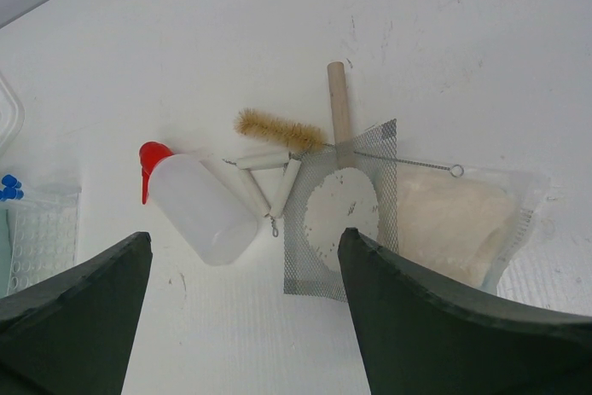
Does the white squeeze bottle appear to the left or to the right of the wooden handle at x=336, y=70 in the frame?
left
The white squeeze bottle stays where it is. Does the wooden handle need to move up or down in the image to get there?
down
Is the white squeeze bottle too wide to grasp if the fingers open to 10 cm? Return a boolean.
false
